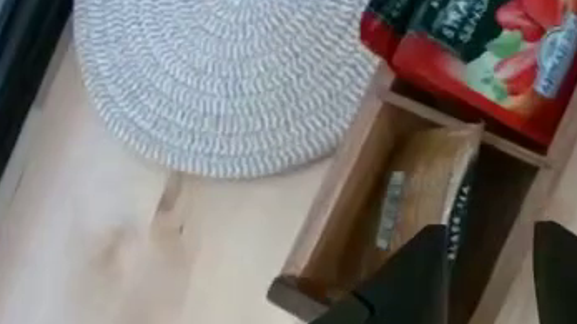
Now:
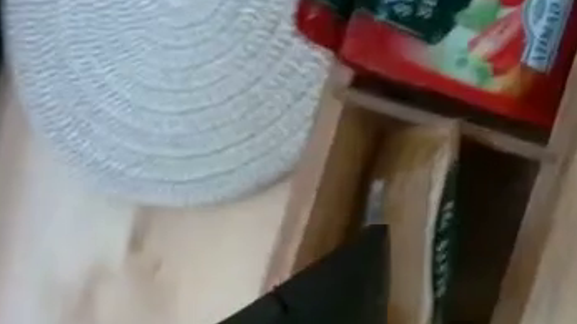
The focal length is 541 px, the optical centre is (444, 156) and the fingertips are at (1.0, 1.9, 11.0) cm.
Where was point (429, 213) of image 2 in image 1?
[447, 199]
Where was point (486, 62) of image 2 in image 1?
[505, 83]
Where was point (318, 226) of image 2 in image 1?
[342, 206]
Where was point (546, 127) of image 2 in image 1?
[545, 142]
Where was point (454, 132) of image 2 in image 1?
[477, 134]
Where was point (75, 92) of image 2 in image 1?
[130, 66]
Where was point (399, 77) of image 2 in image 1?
[437, 85]
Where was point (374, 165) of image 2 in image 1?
[395, 158]
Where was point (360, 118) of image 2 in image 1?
[392, 116]
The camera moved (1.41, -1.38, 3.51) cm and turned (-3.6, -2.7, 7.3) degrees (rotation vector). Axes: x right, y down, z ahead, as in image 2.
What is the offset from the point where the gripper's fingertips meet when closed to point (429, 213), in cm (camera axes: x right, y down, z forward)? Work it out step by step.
Same point in image 1: (447, 199)
Lens distortion: small
With the camera's turn undone = (447, 199) rotated by (3.6, 2.7, -7.3) degrees = (476, 163)
Shift in y = 163 - 213 = -50 px
Pixels from centre = 163 - 156 = 7 px
Depth = (focal length * move down - pixels from centre * move ahead) / shift = (541 * (-1.38) - 7 * 3.51) / (-50) = (-746.58 - 24.57) / (-50) = -771.15 / (-50) = 15.4 cm
Right of the camera = (x - centre x) * depth / focal length = (429 - 444) * 15.4 / 541 = -0.4 cm
Down from the camera = (y - centre y) * depth / focal length = (213 - 156) * 15.4 / 541 = 1.6 cm
From the fingertips = (right, down, depth) - fingertips = (-0.4, 1.6, 15.4) - (1.0, 1.9, 11.0) = (-1.4, -0.3, 4.4) cm
Between the fingers? no
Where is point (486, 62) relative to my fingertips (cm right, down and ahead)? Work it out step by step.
Same point in image 1: (505, 83)
Lens distortion: small
With the camera's turn undone = (505, 83) rotated by (3.6, 2.7, -7.3) degrees = (520, 39)
Shift in x = 520 - 486 = 34 px
Pixels from centre = 520 - 444 = 76 px
Depth = (focal length * move right - pixels from centre * move ahead) / shift = (541 * 1.41 - 76 * 3.51) / 34 = (762.81 - 266.76) / 34 = 496.05 / 34 = 14.6 cm
Right of the camera = (x - centre x) * depth / focal length = (486 - 444) * 14.6 / 541 = 1.1 cm
Down from the camera = (y - centre y) * depth / focal length = (62 - 156) * 14.6 / 541 = -2.5 cm
From the fingertips = (right, down, depth) - fingertips = (1.1, -2.5, 14.6) - (1.0, 1.9, 11.0) = (0.1, -4.4, 3.6) cm
Between the fingers? no
